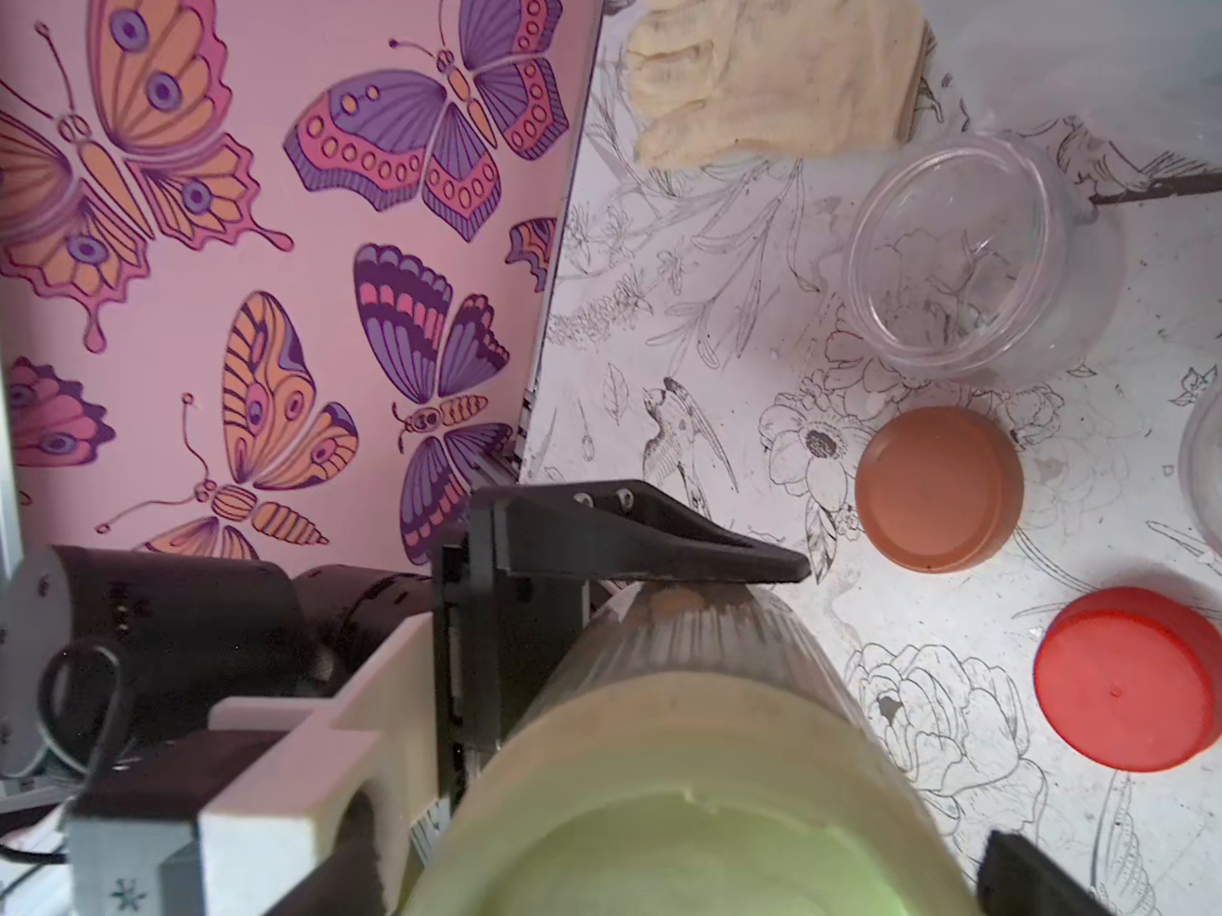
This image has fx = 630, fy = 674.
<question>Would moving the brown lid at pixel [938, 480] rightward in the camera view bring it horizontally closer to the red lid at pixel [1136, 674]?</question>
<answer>yes</answer>
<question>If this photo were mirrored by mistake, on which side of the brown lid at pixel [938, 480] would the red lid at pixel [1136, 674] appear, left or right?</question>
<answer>left</answer>
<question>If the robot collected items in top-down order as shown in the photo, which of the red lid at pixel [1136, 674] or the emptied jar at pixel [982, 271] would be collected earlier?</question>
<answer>the emptied jar</answer>
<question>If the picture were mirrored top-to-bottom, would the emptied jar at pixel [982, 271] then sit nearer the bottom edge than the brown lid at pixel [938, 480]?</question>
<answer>yes</answer>
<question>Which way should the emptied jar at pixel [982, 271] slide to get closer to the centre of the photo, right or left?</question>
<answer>left</answer>
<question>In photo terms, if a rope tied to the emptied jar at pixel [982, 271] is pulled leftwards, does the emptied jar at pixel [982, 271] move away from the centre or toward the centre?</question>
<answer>toward the centre</answer>
